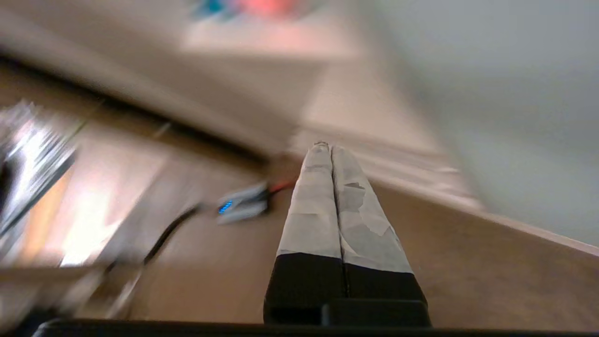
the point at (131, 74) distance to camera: 23.9 inches
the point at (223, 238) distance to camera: 46.9 inches
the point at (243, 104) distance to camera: 32.5 inches
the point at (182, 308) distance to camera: 48.4 inches
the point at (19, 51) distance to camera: 20.1 inches
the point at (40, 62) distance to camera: 21.2 inches
